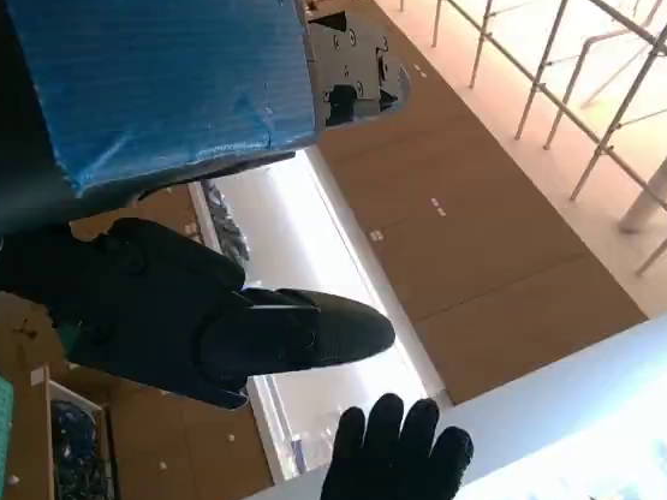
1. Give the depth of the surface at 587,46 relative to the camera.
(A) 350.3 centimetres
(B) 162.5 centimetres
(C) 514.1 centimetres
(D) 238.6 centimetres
D
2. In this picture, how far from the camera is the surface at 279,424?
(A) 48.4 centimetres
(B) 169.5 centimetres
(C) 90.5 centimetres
B
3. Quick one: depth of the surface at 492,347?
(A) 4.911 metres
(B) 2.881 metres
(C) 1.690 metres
C
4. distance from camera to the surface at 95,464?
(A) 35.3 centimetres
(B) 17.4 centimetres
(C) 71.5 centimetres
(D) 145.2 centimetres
D
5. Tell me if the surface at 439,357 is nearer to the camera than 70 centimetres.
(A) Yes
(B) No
B
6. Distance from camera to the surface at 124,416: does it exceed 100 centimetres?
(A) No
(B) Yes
B
